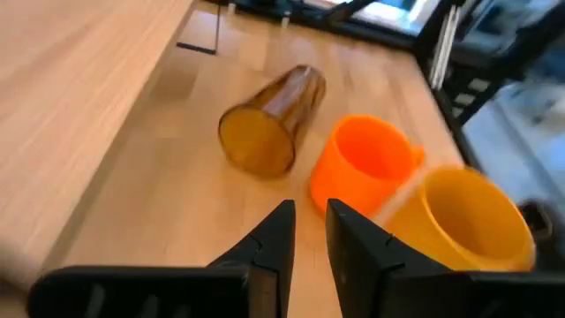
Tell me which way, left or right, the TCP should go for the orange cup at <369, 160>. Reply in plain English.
The side of the gripper that the orange cup at <369, 160> is on is the right.

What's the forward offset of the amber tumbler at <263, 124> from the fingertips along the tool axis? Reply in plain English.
The forward distance from the fingertips along the tool axis to the amber tumbler at <263, 124> is 0.181 meters.

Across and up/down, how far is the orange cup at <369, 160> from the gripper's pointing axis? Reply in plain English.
To center the orange cup at <369, 160> on the tool axis, the gripper moves 0.084 meters right and 0.052 meters down.

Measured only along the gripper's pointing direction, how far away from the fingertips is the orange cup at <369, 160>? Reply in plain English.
For the fingertips to be even with the orange cup at <369, 160>, the arm must advance 0.206 meters.

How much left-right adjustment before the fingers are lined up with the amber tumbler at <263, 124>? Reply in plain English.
The lateral offset of the amber tumbler at <263, 124> from the gripper fingertips is 0.032 meters left.

